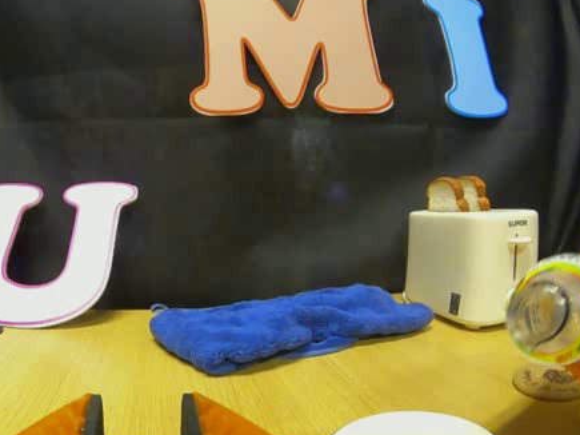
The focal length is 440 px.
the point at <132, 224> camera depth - 622 millimetres
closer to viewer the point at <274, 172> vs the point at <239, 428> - The point at <239, 428>
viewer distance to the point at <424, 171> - 735 millimetres
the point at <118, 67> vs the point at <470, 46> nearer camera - The point at <118, 67>
